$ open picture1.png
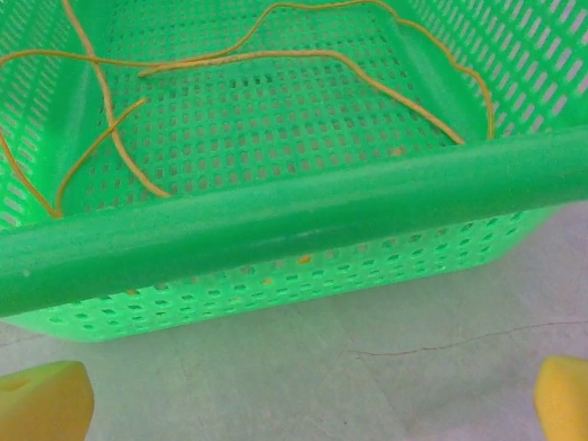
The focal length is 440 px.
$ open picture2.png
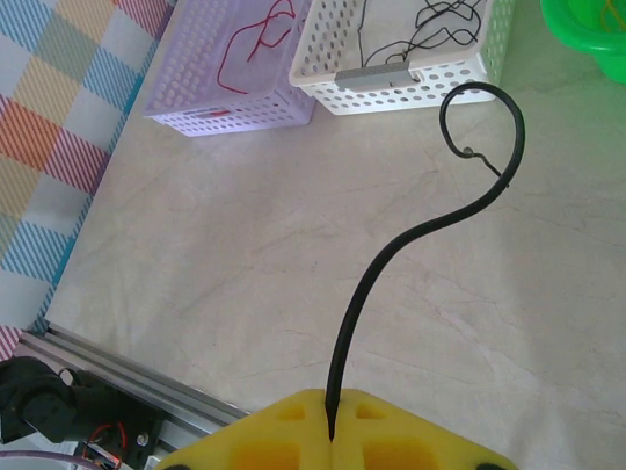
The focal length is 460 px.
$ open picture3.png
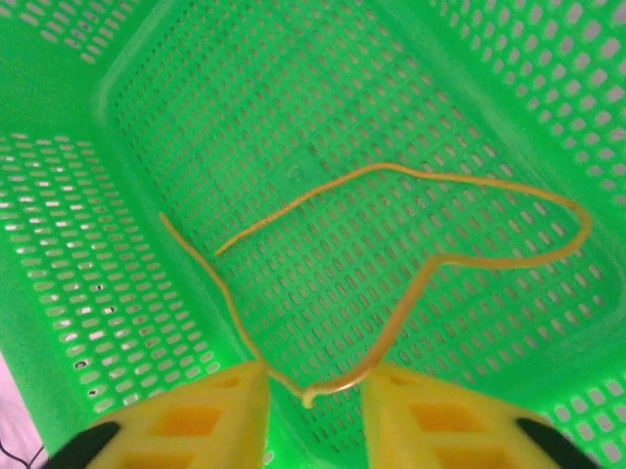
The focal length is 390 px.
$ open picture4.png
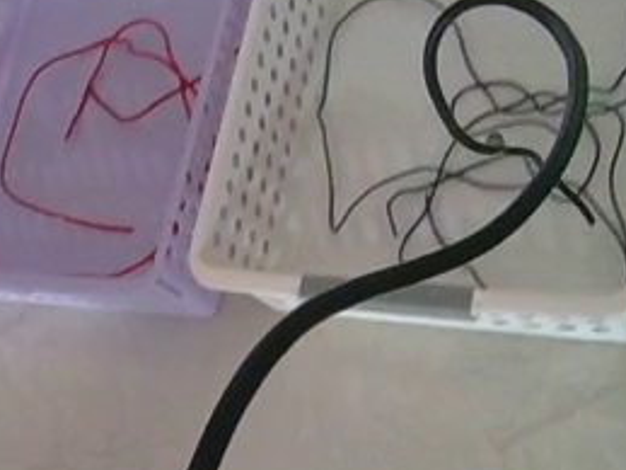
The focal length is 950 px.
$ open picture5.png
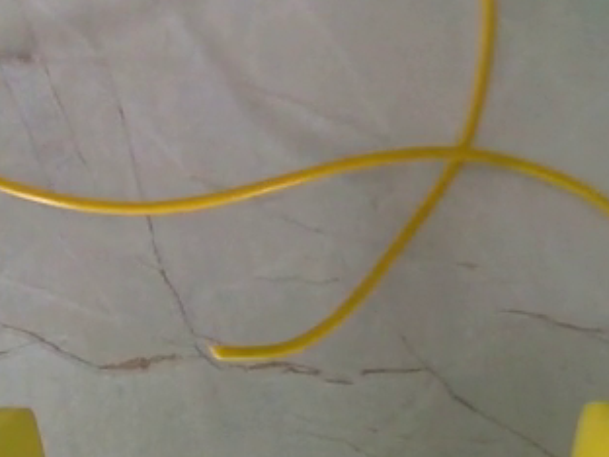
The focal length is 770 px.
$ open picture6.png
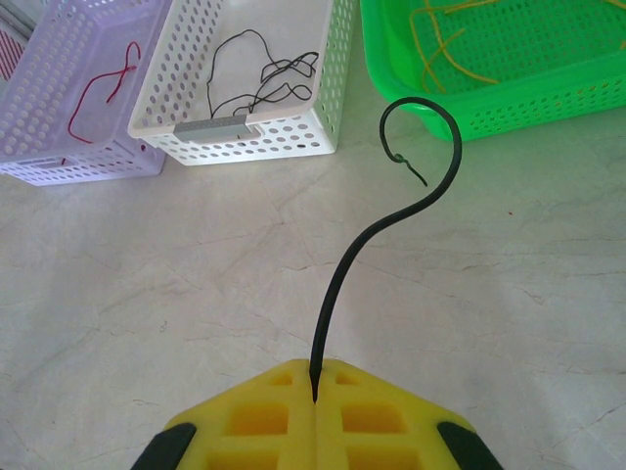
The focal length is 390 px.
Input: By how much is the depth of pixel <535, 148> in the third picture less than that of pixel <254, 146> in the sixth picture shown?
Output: 21.8cm
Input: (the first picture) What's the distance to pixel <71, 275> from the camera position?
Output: 7.1cm
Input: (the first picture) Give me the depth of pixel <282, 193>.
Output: 7.4cm
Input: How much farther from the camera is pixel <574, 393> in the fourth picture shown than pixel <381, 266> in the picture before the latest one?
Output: 34.4cm
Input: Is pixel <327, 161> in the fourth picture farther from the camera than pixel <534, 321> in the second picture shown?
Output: yes
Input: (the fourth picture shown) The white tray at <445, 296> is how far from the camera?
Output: 41.7cm
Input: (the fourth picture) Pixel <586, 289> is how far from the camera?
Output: 47.9cm
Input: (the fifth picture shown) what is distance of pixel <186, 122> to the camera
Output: 12.4cm
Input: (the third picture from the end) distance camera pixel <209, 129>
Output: 52.6cm
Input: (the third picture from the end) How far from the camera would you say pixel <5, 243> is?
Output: 64.4cm
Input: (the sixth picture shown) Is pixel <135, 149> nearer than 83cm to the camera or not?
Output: yes
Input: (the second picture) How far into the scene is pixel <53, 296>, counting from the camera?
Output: 77.2cm
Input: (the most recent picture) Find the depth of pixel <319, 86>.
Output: 31.6cm
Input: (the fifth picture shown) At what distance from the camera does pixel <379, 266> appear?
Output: 12.2cm
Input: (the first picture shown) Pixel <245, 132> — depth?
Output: 21.9cm
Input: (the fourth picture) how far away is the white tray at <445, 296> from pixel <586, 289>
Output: 9.5cm
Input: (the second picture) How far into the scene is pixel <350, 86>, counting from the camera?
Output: 45.3cm
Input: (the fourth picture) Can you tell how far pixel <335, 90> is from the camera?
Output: 58.2cm
